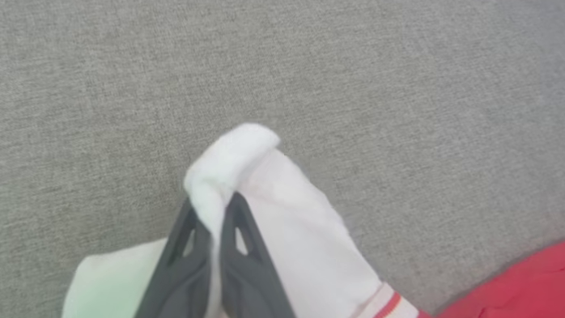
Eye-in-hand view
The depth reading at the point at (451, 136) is 22.3 centimeters.
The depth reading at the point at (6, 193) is 14.4 centimeters.
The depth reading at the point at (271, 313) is 7.1 centimeters.
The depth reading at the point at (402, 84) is 22.7 centimeters.
